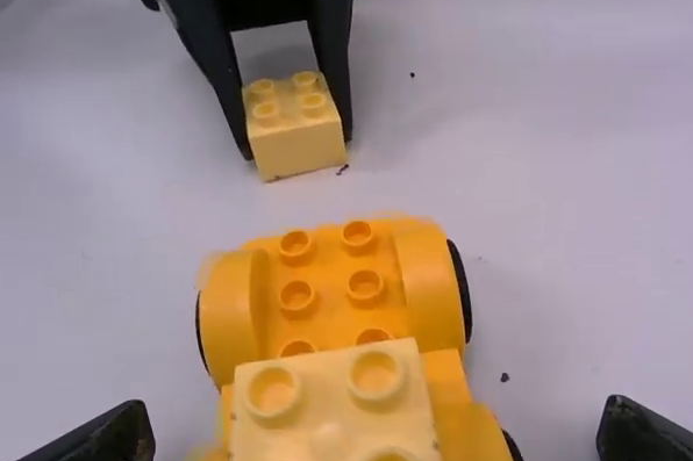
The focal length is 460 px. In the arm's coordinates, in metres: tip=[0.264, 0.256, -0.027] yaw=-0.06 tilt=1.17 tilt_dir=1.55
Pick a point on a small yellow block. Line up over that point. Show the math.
Small yellow block: at (295, 136)
Where the gripper would land: (376, 424)
Offset right in the image ≈ -0.027 m
Offset up in the image ≈ 0.098 m
Image right, in the arm's axes = (cos(yaw), sin(yaw)) = (cos(-0.06), sin(-0.06)) = (0.998, -0.060)
Image up, in the arm's axes = (-sin(yaw), cos(yaw)) = (0.060, 0.998)
Move = offset right × image right + offset up × image up = -0.027 × (0.998, -0.060) + 0.098 × (0.060, 0.998) = (-0.021, 0.099) m
Target = tip + move = (0.264, 0.256) + (-0.021, 0.099) = (0.243, 0.355) m
Distance to move = √((-0.021)² + 0.099²) = 0.101 m
Lined up already (within 0.02 m)? 0.101 ≥ 0.02, so no
